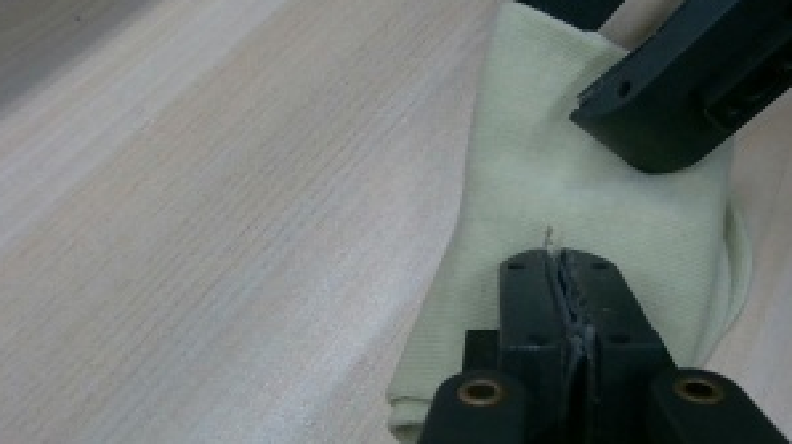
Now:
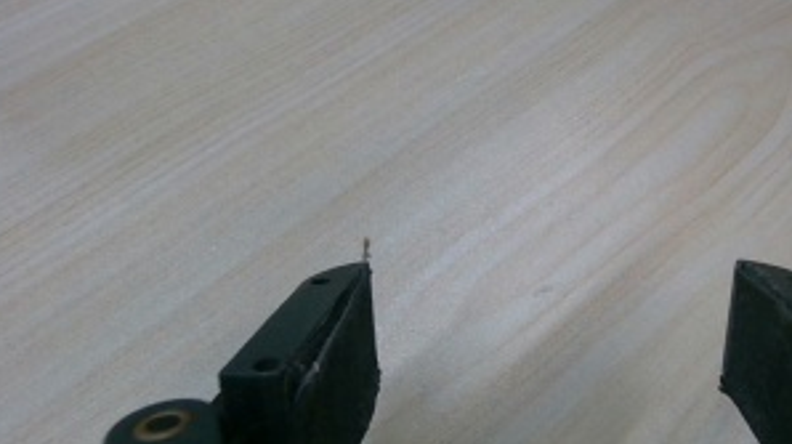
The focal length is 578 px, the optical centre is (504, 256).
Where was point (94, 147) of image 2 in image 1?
out of view
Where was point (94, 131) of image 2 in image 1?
out of view
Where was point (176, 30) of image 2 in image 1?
out of view
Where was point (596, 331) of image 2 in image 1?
out of view
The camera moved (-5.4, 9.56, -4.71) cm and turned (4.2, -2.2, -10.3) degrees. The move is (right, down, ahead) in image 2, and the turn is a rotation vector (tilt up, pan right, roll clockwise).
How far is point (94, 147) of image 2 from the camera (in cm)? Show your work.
In image 1: out of view, so can't triangulate
Depth ≈ 13.5 cm
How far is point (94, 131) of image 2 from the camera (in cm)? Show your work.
In image 1: out of view, so can't triangulate
Depth ≈ 13.7 cm
